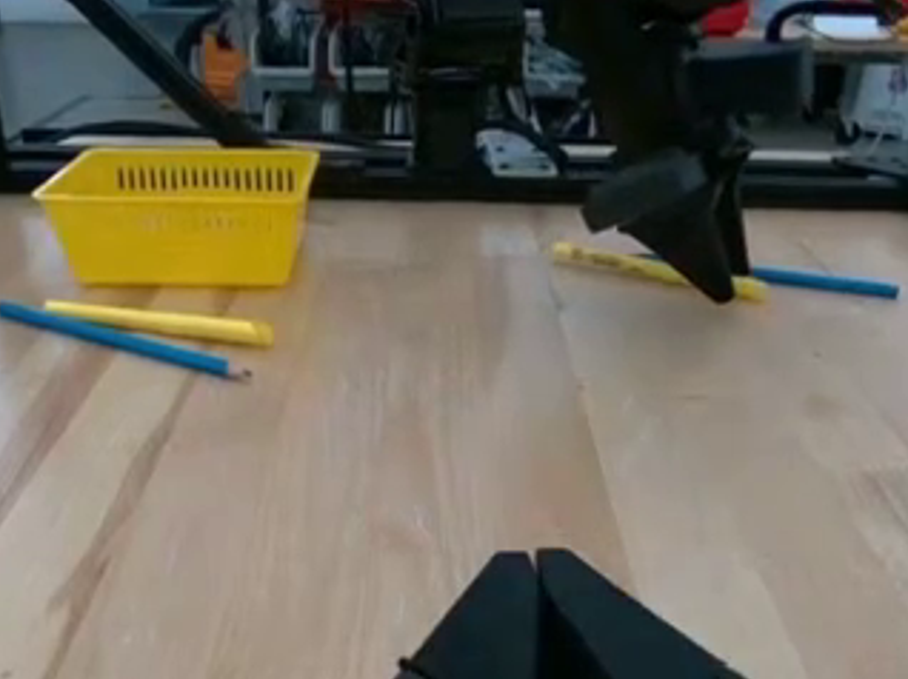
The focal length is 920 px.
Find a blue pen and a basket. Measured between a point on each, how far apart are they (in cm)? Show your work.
Blue pen: pixel (29, 315), depth: about 49.8 cm
Basket: pixel (169, 215), depth: about 51.8 cm
Gap across the image: about 9.2 cm
Depth gap = 51.8 - 49.8 = 2.0 cm
Total distance = sqrt(gap across the image^2 + depth gap^2) = sqrt(9.2^2 + 2.0^2) = 9.4 cm
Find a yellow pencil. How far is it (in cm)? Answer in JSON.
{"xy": [235, 329], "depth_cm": 48.0}
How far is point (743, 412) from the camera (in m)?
0.433
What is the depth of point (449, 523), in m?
0.352
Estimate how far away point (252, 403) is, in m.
0.431
